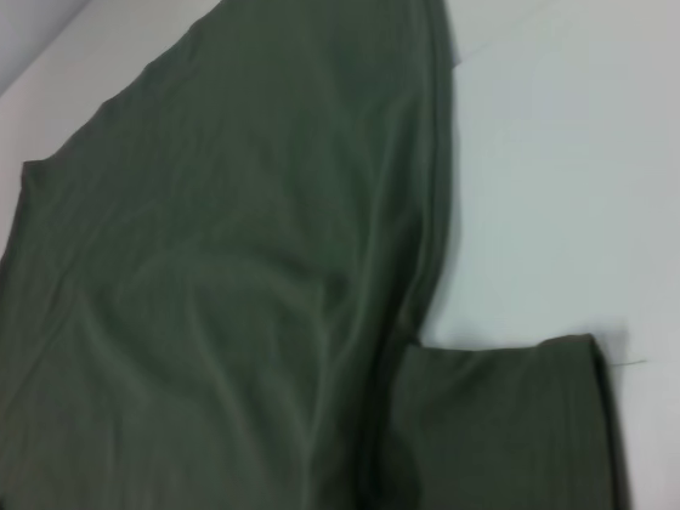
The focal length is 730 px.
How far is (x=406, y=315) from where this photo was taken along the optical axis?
11.98 inches

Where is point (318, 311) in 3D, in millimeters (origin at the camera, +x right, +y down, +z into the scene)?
(-10, 27, 352)

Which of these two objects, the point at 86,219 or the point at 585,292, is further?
the point at 86,219

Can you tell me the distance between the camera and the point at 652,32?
296 mm

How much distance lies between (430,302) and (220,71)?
1.155 feet

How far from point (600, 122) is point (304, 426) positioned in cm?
17.8

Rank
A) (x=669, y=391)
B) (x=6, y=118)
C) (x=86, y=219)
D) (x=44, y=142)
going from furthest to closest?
1. (x=6, y=118)
2. (x=44, y=142)
3. (x=86, y=219)
4. (x=669, y=391)

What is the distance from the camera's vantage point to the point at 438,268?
312 millimetres

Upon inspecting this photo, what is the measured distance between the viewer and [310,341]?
34.5 cm

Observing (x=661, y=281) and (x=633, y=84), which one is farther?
(x=633, y=84)

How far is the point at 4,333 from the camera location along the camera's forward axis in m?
0.643

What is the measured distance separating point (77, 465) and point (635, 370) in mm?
344

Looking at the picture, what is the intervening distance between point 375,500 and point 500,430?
5.5cm

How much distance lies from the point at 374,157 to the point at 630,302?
0.174 m

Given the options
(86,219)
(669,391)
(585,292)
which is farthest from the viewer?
(86,219)

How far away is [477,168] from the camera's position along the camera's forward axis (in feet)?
1.079

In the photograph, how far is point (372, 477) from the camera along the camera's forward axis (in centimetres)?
27.9

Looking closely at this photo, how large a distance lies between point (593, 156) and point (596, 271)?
52 millimetres

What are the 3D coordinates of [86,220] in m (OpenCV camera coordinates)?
(-0.215, -0.029, 0.637)

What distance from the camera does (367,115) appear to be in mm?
410

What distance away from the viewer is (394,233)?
0.326m

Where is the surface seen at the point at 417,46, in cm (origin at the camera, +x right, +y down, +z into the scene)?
(4.3, -11.5, 40.8)
